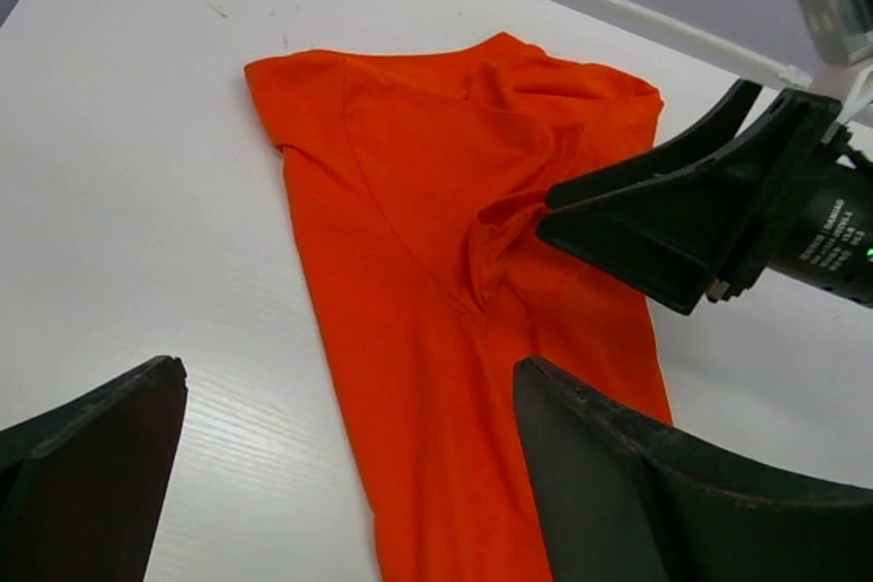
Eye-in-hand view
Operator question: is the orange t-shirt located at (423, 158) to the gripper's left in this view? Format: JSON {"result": false}
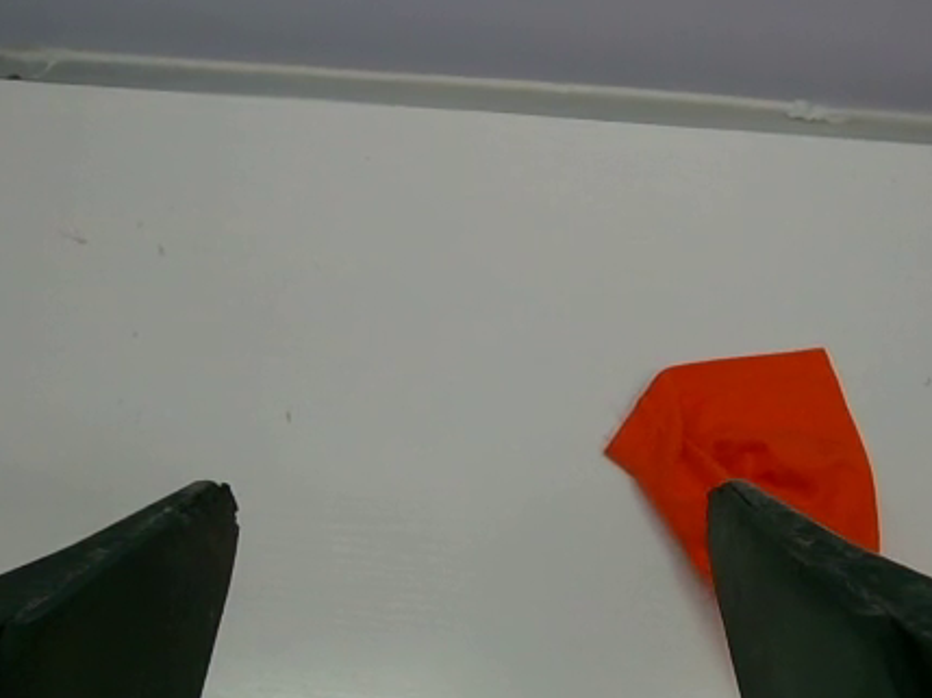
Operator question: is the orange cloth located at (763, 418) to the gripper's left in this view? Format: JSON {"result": false}
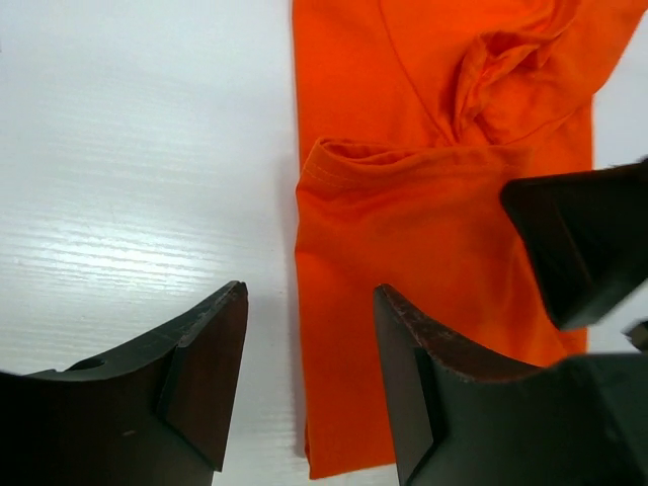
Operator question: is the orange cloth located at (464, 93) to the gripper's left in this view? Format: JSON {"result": false}
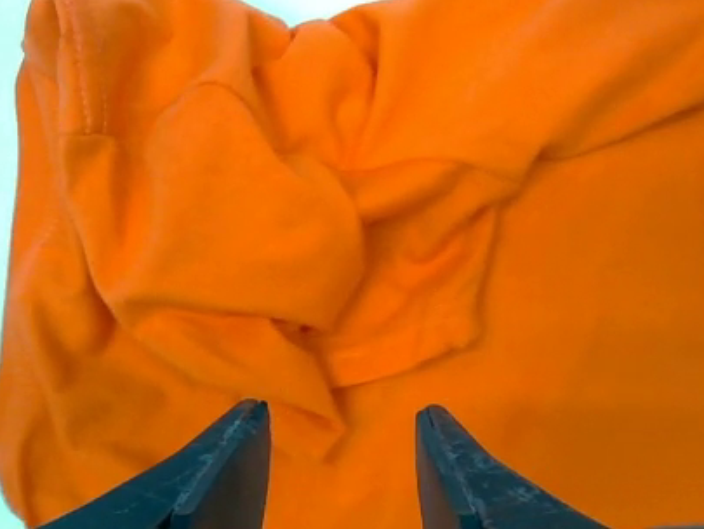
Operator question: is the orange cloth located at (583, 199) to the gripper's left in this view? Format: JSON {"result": false}
